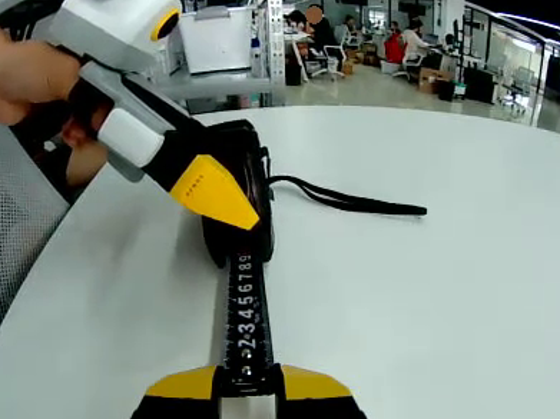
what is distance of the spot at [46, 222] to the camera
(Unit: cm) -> Maybe 25.6 cm.
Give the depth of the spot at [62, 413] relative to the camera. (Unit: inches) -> About 4.2 in from the camera.
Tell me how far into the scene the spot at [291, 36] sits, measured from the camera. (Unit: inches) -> The depth is 140.4 in.
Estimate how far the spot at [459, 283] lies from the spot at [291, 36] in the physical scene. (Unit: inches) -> Estimated: 162.2 in.
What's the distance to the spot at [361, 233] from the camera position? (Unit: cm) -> Roughly 24.0 cm from the viewpoint.
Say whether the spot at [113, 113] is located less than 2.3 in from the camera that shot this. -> No
